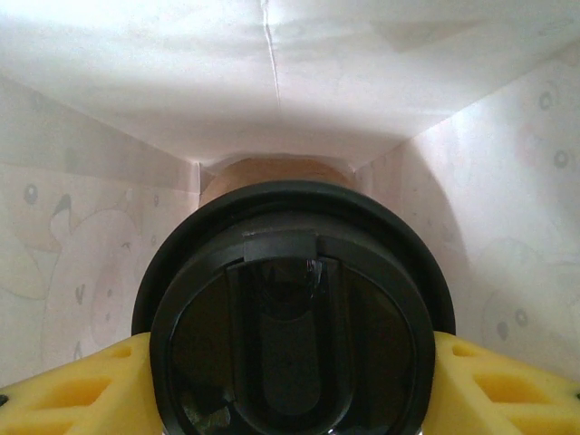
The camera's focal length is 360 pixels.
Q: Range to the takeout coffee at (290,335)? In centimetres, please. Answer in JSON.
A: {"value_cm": 8.1}
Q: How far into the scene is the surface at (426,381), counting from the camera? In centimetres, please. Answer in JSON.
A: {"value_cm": 8.0}
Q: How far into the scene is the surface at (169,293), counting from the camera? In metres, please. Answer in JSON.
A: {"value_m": 0.079}
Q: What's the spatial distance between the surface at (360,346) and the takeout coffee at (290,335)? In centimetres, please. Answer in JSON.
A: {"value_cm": 1.6}
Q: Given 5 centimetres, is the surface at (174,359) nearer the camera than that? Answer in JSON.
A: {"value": false}
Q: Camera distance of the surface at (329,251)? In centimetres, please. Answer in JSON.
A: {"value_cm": 7.7}
